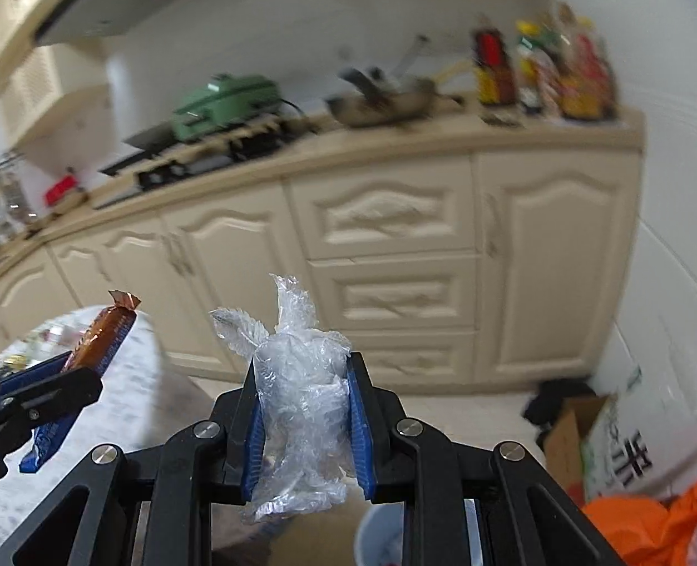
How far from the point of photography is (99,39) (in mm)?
1005

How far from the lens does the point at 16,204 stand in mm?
1206

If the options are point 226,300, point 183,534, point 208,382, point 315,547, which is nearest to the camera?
point 183,534

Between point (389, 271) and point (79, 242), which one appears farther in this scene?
point (79, 242)

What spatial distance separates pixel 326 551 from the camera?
2.201 ft

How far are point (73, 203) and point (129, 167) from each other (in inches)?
37.53

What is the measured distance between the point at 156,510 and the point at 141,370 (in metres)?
0.344

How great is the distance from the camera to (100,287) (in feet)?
3.582

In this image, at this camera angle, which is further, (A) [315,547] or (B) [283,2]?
(B) [283,2]

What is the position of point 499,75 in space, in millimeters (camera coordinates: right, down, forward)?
(443, -568, 764)

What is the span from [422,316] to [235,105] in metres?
0.718

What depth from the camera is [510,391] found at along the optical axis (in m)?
1.001

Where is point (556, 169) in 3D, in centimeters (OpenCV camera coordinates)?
(42.8, -22.1, 57.2)

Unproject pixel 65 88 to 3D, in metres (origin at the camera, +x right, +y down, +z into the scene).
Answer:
(-1.185, -0.854, 0.911)

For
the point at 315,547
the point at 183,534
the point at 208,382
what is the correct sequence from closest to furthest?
1. the point at 183,534
2. the point at 315,547
3. the point at 208,382

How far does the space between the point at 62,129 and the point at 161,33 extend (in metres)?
0.948

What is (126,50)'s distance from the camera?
1.044 meters

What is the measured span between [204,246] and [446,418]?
0.878 metres

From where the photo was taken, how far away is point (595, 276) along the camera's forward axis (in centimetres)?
68.0

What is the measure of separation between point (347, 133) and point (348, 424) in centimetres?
81.6

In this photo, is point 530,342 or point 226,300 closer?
point 530,342

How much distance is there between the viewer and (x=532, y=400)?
0.916 metres

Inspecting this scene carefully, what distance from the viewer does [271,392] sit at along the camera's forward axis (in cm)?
10.3
